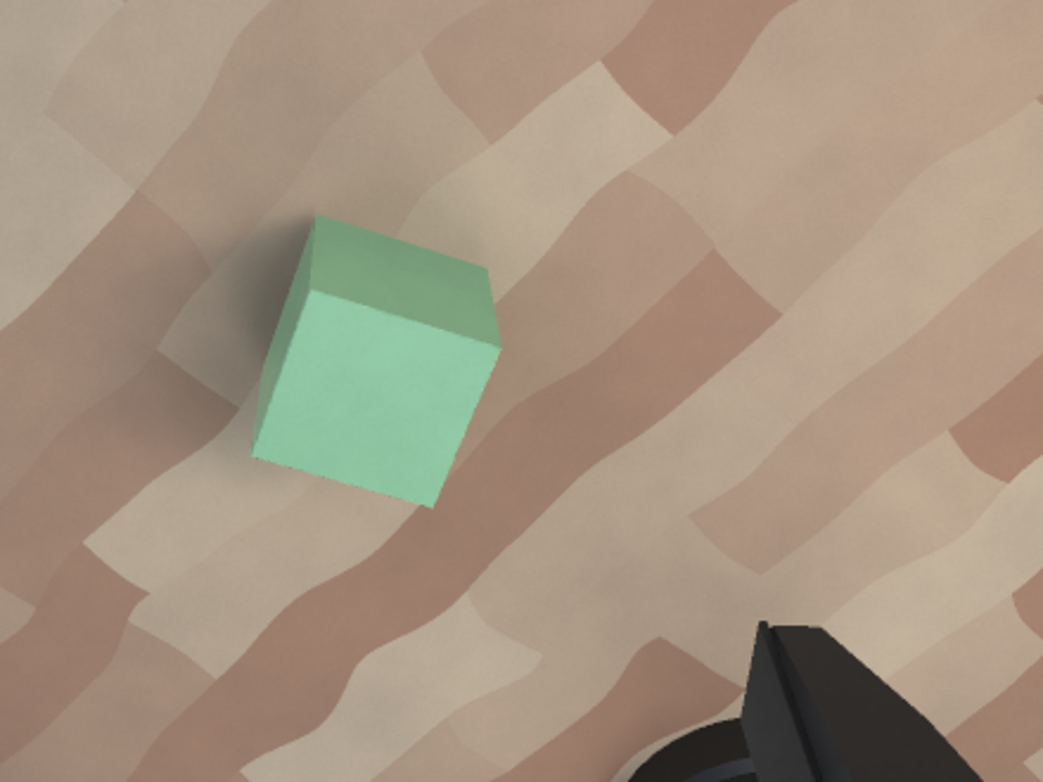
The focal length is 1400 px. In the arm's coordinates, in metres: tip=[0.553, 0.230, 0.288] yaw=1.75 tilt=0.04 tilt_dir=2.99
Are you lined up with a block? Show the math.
Block: pixel (375, 363)
Spot straight below the gripper: (373, 24)
Gap right in the image ≈ 0.002 m
Gap up in the image ≈ -0.065 m
Image right, in the arm's axes = (cos(yaw), sin(yaw)) = (cos(1.75), sin(1.75)) = (-0.178, 0.984)
Image up, in the arm's axes = (-sin(yaw), cos(yaw)) = (-0.984, -0.178)
Move = gap right × image right + gap up × image up = 0.002 × (-0.178, 0.984) + (-0.065) × (-0.984, -0.178) = (0.064, 0.014) m
New position = tip + move = (0.553, 0.230) + (0.064, 0.014) = (0.617, 0.244) m
Length of the move = √(0.064² + 0.014²) = 0.066 m
Lined up (within 0.02 m)? 0.066 ≥ 0.02, so no
